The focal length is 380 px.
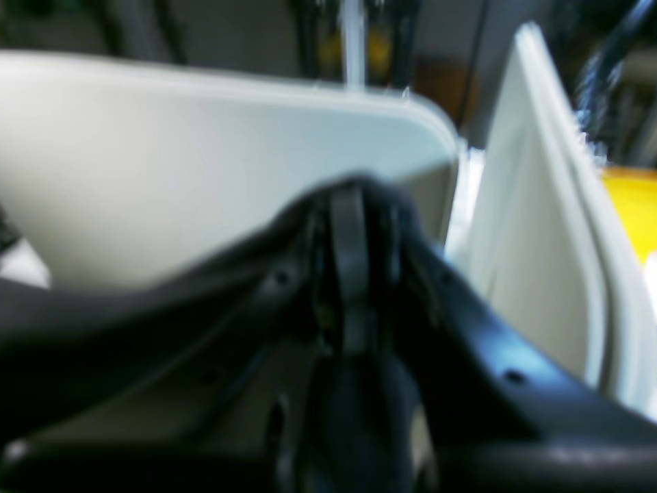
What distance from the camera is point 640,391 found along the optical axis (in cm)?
16.3

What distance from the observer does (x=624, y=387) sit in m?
0.164

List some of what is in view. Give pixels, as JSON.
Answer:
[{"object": "dark mass", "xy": [9, 315]}]

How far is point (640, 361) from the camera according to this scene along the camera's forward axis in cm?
16.3

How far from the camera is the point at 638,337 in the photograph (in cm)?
16.5
